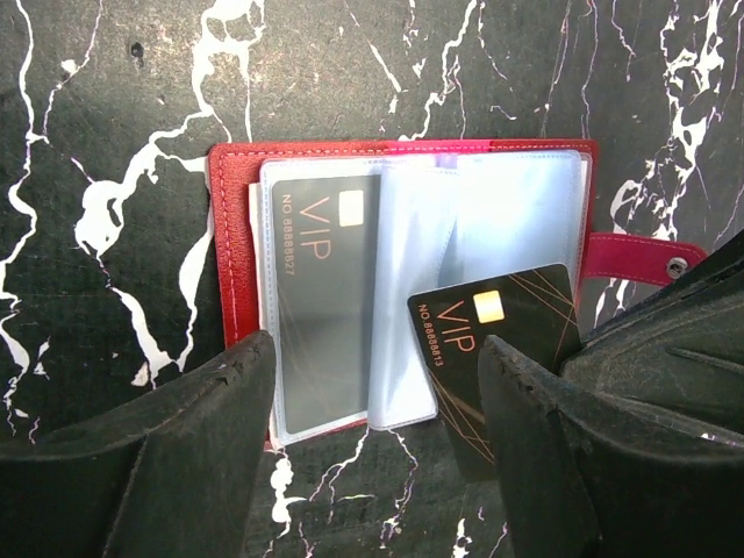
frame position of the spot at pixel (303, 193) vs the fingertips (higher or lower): Higher.
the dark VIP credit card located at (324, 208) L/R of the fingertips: Left.
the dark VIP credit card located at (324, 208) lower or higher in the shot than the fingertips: Higher.
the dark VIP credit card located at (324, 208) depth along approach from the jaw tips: 4 cm.
